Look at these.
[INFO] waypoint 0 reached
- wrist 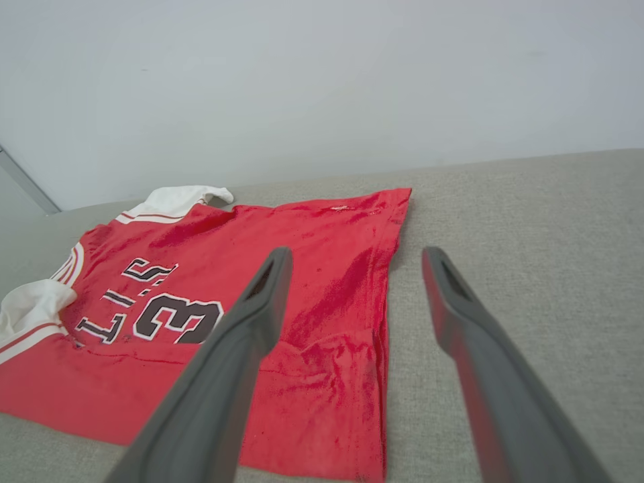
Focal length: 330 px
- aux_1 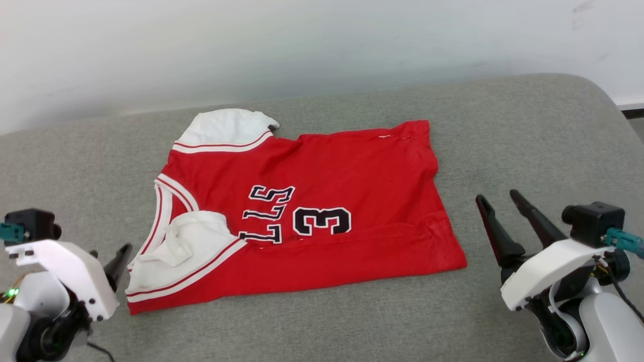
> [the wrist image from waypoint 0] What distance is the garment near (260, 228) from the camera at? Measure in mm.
366 millimetres
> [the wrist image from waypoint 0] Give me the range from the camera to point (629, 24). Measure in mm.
380 millimetres
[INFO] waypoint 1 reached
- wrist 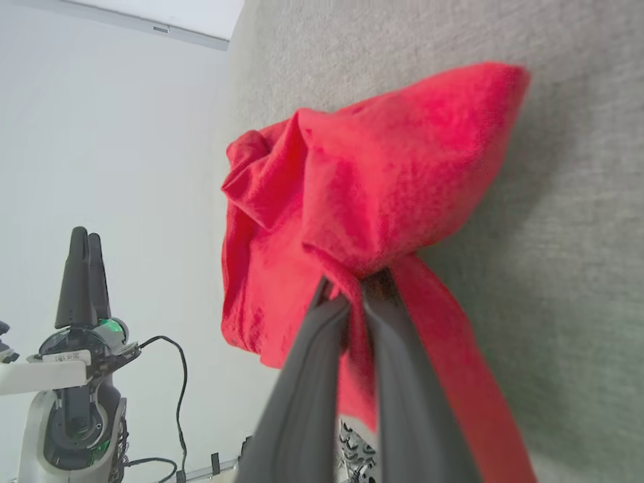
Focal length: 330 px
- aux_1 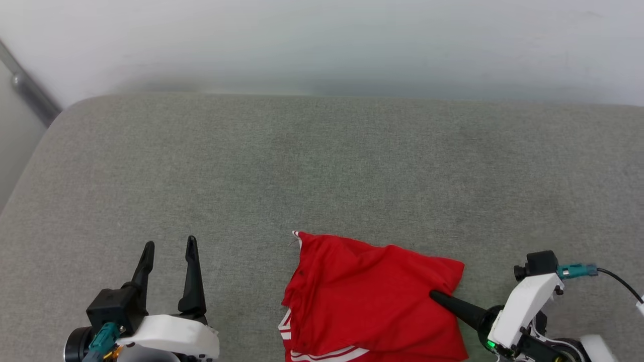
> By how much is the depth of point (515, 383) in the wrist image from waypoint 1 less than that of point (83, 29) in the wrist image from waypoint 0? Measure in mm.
498 millimetres
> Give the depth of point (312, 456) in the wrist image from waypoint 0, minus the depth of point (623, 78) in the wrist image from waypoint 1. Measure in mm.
113 millimetres
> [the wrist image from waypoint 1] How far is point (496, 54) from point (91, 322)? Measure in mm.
335 millimetres
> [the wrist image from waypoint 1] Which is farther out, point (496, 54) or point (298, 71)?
point (298, 71)
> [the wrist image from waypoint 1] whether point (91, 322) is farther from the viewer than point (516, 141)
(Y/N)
Y
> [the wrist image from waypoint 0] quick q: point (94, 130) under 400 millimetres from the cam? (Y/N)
N
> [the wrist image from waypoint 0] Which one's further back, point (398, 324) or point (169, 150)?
point (169, 150)
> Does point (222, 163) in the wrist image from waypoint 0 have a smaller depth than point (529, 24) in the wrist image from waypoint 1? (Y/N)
N
